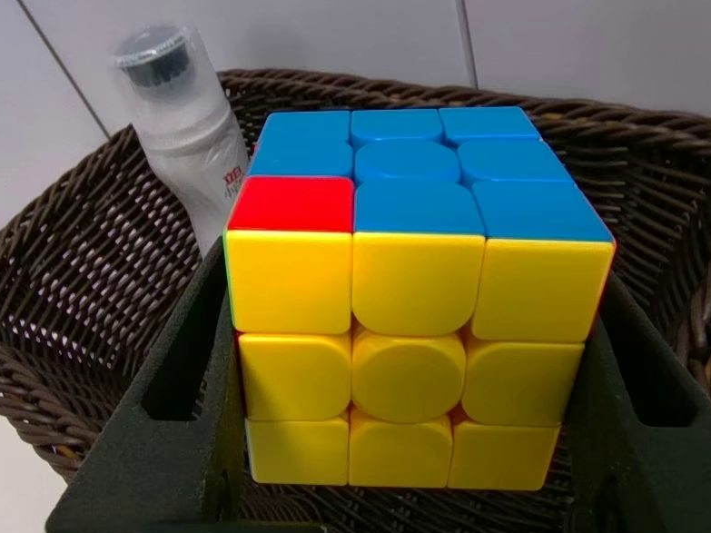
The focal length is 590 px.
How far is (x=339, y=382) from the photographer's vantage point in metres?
0.101

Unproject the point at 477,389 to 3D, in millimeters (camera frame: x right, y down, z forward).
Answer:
(21, 21, 102)

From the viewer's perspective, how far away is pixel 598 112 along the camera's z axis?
0.707 feet

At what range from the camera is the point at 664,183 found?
0.201 m

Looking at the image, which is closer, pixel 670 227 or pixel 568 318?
pixel 568 318

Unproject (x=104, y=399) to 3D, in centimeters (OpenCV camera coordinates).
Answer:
(-11.5, 6.1, 26.7)

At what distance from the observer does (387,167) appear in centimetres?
10.3

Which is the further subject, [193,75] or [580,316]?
[193,75]

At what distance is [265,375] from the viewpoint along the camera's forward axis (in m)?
0.101

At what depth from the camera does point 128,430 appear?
0.076 m

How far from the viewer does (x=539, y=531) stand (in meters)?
0.213

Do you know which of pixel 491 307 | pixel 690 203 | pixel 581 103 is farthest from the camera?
pixel 581 103

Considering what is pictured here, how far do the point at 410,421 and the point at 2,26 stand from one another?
1.618ft

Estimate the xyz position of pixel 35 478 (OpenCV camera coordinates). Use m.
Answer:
(-0.166, 0.110, 0.301)

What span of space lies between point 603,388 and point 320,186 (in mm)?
54

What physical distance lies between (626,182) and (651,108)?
2.8 centimetres

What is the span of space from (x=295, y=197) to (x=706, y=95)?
0.552 feet

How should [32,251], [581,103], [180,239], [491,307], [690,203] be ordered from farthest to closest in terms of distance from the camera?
1. [180,239]
2. [32,251]
3. [581,103]
4. [690,203]
5. [491,307]

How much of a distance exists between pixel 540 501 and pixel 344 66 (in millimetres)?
216

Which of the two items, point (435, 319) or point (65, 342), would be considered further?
point (65, 342)

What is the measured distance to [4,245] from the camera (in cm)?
27.4

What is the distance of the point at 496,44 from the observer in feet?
0.769

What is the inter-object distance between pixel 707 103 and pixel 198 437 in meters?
0.200
